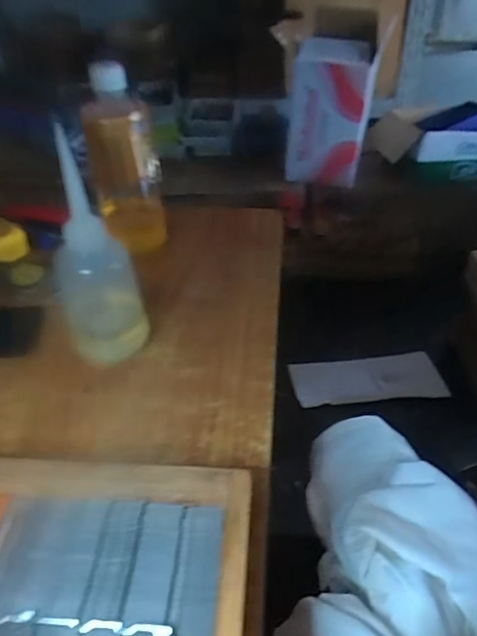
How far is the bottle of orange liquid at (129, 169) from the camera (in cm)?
52.1
